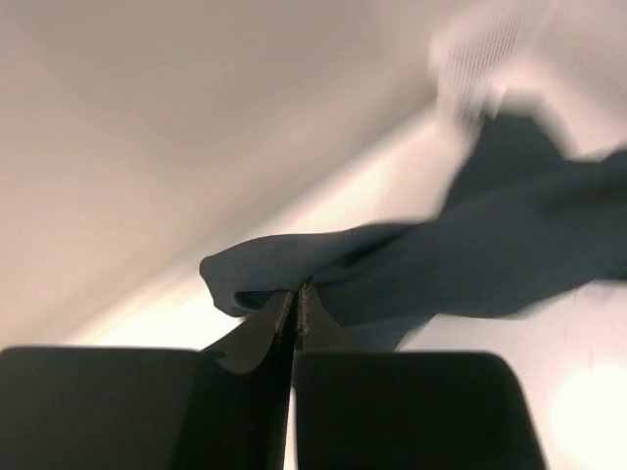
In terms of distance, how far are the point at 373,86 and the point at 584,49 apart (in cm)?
32.7

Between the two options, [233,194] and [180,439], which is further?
[233,194]

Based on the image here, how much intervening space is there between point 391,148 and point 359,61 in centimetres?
15.5

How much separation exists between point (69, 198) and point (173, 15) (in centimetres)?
14.8

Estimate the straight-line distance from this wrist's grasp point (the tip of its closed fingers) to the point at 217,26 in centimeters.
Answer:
18.8

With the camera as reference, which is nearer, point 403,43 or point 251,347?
point 251,347

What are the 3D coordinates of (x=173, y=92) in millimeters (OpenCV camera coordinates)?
(-95, -100, 263)

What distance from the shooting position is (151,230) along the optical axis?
0.37 m

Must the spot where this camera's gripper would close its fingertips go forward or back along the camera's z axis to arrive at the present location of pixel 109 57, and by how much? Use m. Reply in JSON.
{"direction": "forward", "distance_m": 0.064}

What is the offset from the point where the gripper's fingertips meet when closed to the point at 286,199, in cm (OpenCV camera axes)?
(-2.6, -6.5, 33.4)

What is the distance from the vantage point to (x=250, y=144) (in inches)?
14.71

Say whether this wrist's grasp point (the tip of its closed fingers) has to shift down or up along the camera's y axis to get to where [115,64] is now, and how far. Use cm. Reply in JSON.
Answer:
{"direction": "up", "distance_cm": 11.7}

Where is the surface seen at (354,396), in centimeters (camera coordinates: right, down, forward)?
(0.3, 1.3, 3.1)

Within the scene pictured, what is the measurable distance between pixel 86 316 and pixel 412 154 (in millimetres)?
441

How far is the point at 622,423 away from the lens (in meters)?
0.39

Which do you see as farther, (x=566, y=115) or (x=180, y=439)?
(x=566, y=115)

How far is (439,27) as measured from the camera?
0.44 meters

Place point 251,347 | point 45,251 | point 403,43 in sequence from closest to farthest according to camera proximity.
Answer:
point 251,347, point 45,251, point 403,43

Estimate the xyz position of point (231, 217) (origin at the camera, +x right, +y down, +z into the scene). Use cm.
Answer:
(-9.5, -2.4, 45.8)

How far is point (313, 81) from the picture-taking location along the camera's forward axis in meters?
0.36

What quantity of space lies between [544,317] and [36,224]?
1.630 feet

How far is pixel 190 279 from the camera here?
1.451 ft

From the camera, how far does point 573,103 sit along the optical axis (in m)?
0.54

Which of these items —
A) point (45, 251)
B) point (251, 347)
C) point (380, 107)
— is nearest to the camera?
point (251, 347)

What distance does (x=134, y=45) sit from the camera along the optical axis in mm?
218

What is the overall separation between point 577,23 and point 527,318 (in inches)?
16.17

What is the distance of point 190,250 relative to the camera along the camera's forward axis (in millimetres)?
448
